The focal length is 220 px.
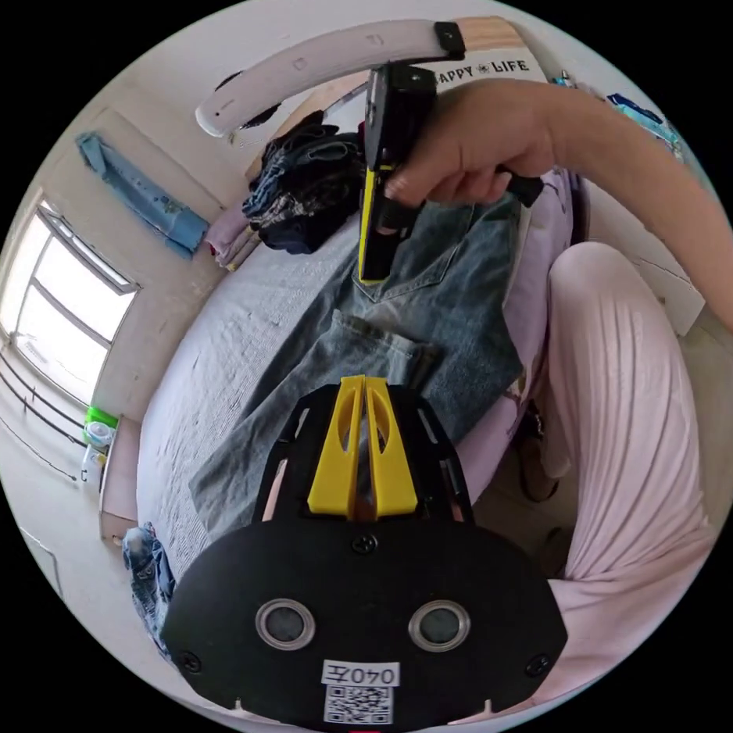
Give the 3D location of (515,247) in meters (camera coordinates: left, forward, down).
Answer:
(-0.267, 0.307, -0.216)

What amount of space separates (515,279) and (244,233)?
2.33 meters

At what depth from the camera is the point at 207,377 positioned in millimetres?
704

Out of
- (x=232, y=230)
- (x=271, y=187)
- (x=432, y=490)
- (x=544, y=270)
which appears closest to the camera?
(x=432, y=490)

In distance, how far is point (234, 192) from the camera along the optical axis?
1.86m

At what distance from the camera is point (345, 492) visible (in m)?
0.06

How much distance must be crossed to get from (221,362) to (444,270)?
29.25 inches

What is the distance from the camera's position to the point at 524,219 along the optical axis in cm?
32.1

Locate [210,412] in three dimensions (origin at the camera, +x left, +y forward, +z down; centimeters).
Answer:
(45.8, 54.2, 13.4)

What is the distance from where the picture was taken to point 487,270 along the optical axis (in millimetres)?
304

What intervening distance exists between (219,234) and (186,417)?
202.0 cm

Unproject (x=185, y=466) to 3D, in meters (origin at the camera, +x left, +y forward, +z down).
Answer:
(0.559, 0.495, 0.305)

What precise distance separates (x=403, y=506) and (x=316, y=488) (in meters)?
0.03

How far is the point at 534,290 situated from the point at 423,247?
23.6 cm

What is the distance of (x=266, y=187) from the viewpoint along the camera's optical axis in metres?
0.62

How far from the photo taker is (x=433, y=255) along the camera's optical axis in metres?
0.40

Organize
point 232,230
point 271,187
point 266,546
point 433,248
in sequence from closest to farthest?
1. point 266,546
2. point 433,248
3. point 271,187
4. point 232,230

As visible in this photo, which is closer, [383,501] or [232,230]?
[383,501]

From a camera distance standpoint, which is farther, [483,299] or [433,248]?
[433,248]

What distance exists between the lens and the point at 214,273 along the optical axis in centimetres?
205.8

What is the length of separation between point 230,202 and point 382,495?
3.16 meters

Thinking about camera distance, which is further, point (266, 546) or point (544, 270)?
point (544, 270)

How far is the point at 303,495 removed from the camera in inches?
2.45
